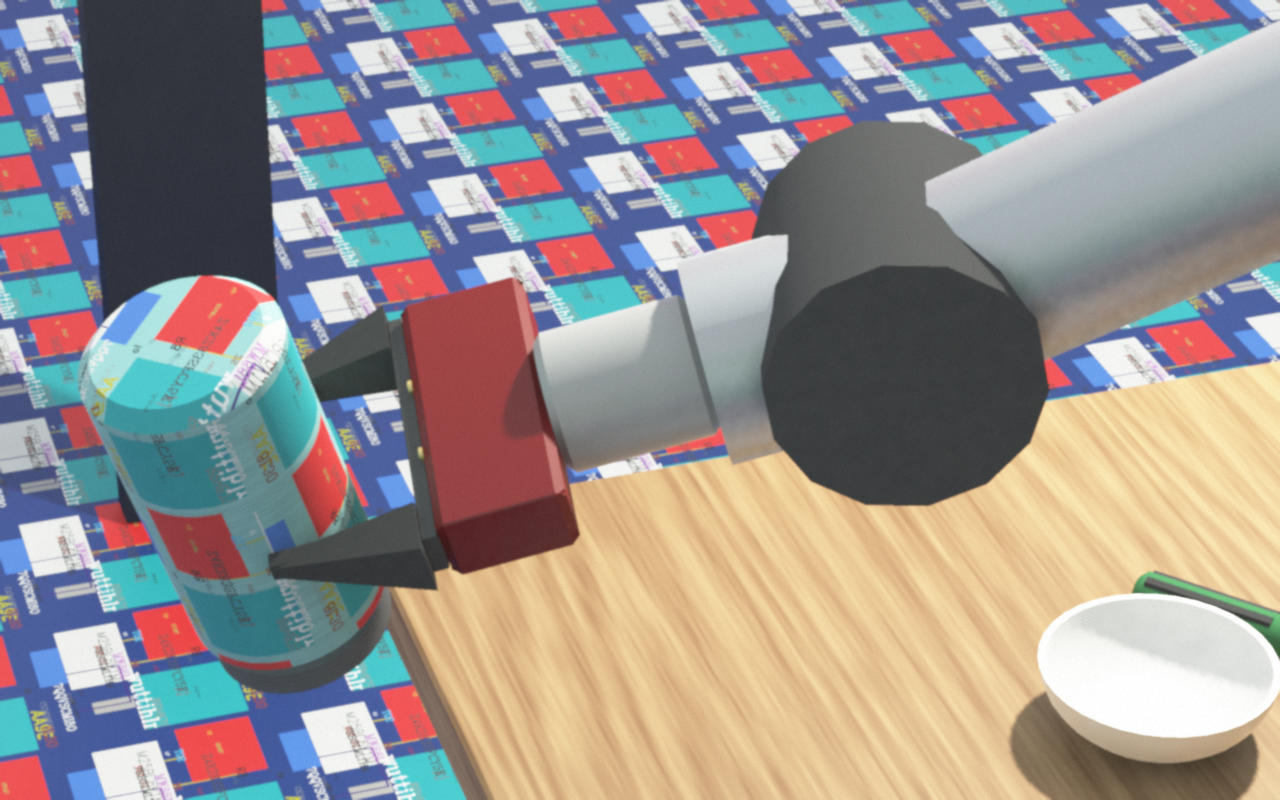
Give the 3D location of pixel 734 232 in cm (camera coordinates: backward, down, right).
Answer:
(-330.7, -16.3, 9.2)

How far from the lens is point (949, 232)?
1158mm

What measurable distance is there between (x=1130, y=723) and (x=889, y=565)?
15.6 centimetres

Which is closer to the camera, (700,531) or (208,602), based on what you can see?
(208,602)

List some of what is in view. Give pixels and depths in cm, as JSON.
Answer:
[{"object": "bowl", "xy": [1158, 676], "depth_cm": 148.5}]

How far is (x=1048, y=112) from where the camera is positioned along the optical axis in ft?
11.591

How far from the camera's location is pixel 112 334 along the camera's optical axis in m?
1.169

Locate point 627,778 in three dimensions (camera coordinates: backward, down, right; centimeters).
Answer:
(-142.8, 15.9, -0.5)

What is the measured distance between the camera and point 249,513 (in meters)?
1.172

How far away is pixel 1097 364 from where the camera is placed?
3.102 m

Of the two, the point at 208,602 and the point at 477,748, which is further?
the point at 477,748

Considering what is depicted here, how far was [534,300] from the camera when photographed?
10.468 ft

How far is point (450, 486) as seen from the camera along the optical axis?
1174mm

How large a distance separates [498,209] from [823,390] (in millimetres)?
2199

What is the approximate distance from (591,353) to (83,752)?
4.907 feet

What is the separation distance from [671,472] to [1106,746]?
295 mm

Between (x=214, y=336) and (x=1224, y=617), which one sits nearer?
(x=214, y=336)

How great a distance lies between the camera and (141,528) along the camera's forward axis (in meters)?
2.858
